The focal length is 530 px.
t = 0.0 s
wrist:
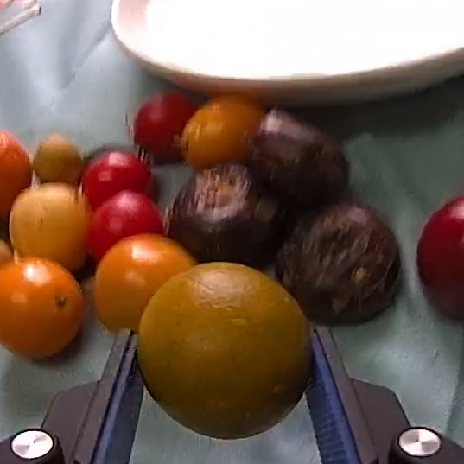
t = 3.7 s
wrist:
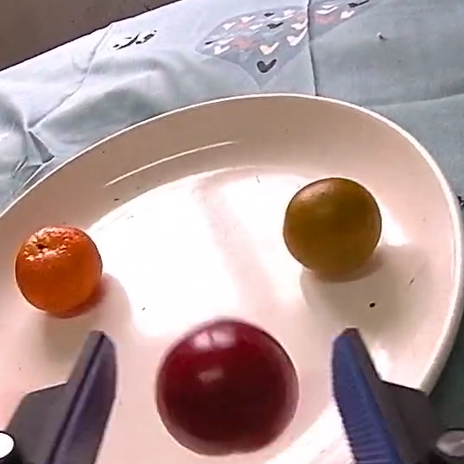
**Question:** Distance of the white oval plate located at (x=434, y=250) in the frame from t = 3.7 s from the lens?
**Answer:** Approx. 18.8 centimeters.

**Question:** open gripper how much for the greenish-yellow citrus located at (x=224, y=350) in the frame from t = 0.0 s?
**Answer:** Approx. 3.7 centimeters.

